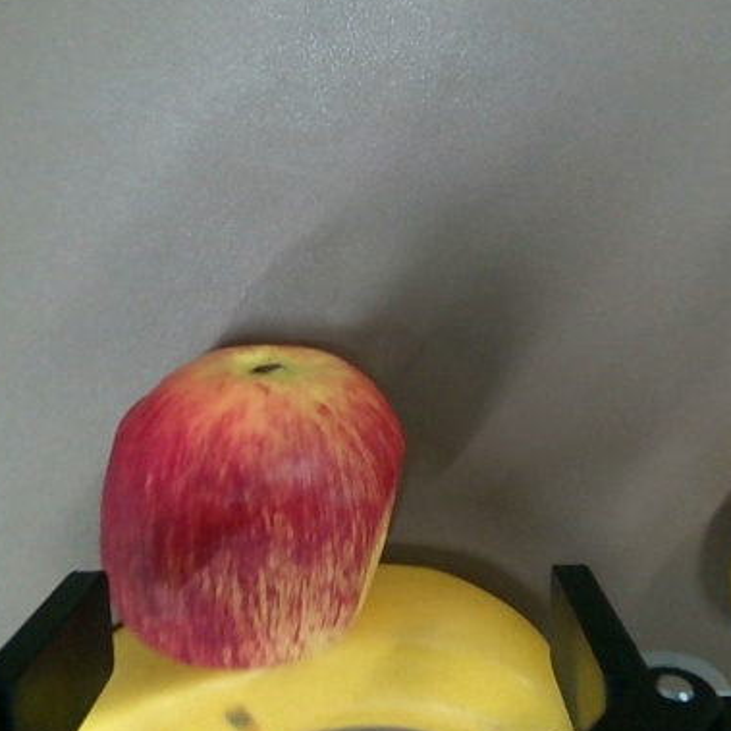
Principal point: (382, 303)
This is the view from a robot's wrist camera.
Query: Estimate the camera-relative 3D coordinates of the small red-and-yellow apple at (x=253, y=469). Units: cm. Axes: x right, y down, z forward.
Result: (-2.7, 3.5, 15.5)
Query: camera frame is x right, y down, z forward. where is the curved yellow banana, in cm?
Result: (1.5, 9.3, 19.3)
